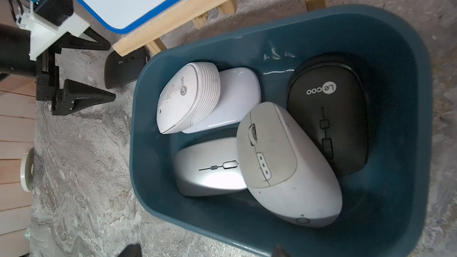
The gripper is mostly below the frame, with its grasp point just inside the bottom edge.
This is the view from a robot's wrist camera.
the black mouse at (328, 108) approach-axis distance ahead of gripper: 100 mm.
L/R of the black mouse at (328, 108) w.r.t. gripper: Right.
